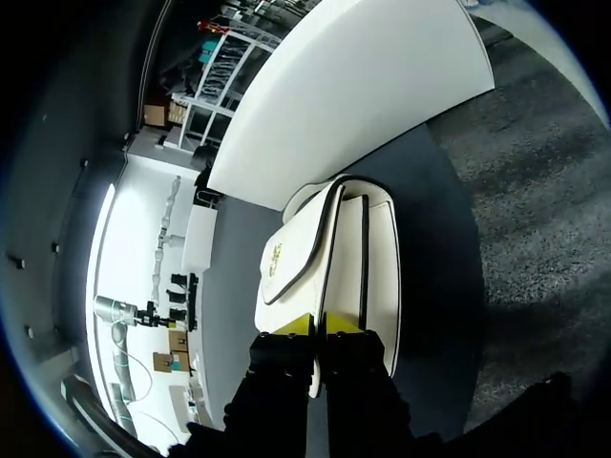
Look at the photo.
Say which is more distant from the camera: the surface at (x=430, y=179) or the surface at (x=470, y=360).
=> surface at (x=430, y=179)
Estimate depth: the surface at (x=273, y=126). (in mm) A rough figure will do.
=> 189
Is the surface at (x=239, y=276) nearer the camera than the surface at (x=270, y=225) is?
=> no
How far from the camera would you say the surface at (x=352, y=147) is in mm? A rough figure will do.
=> 219
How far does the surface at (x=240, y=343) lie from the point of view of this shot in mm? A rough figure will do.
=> 429
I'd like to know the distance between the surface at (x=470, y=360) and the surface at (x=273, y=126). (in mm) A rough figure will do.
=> 282
